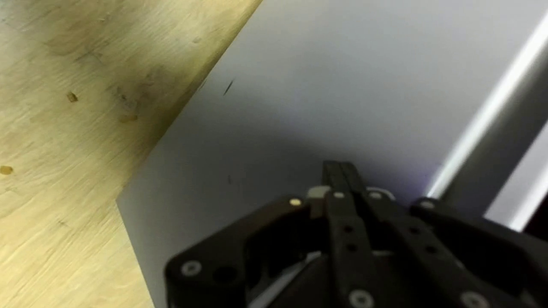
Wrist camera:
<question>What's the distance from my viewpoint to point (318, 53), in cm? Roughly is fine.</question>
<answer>22 cm.</answer>
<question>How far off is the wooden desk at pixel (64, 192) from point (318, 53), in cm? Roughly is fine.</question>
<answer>32 cm.</answer>
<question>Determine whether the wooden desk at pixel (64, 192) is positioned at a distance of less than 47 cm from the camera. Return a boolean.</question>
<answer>True</answer>
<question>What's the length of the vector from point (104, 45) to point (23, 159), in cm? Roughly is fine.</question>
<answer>15 cm.</answer>
